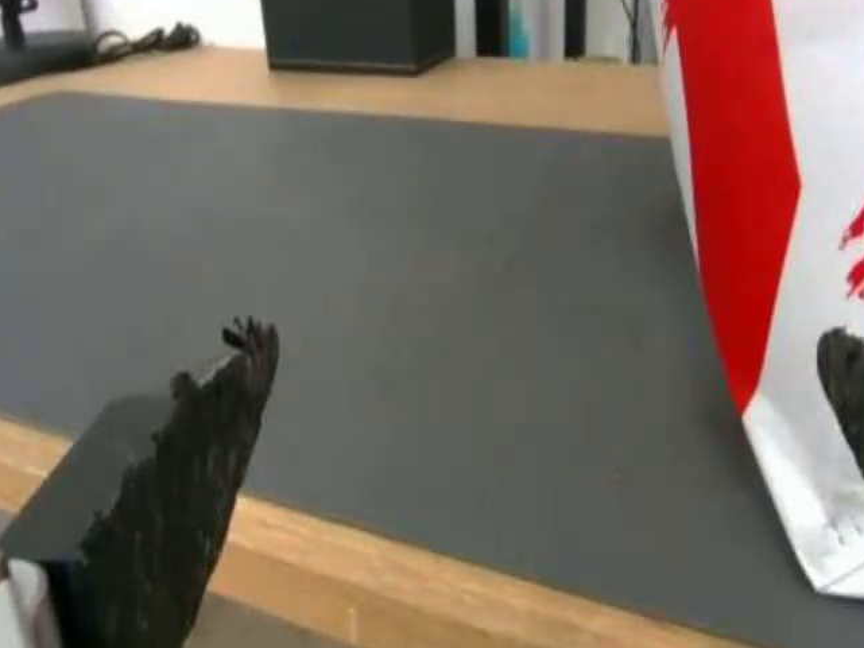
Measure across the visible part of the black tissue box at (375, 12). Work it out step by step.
True size ≈ 22.9 cm
Opposite edges: (263, 17), (453, 10)
Size in the image = √((453 − 263)² + (17 − 10)²) = 190 px
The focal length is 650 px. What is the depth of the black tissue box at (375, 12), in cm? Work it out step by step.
Depth = focal length × true size / size in the image = 650 × 22.9 / 190 = 78.3 cm
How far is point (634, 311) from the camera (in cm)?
32.7
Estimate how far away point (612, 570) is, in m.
0.212
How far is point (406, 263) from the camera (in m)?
0.375
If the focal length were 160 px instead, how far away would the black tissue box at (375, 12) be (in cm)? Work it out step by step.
Depth = focal length × true size / size in the image = 160 × 22.9 / 190 = 19.3 cm
